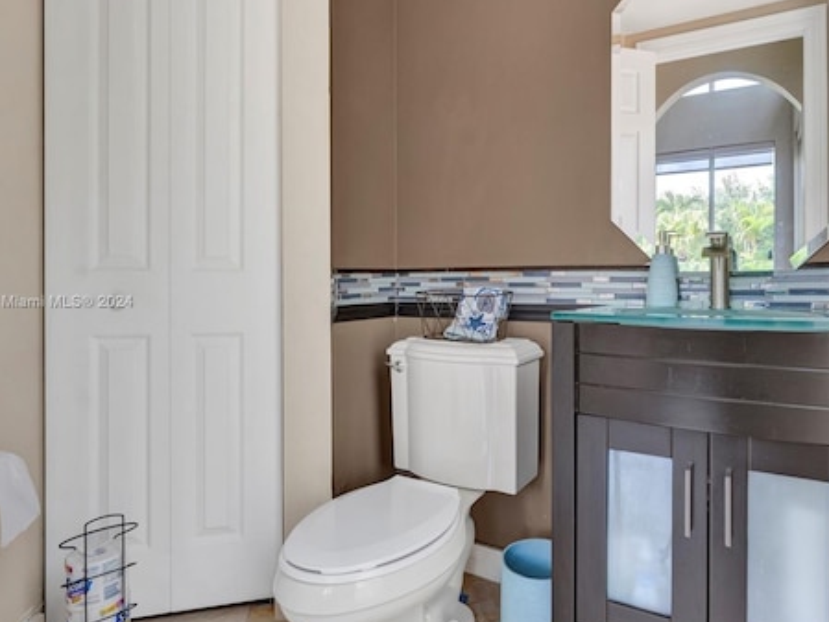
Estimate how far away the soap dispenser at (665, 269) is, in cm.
158.0
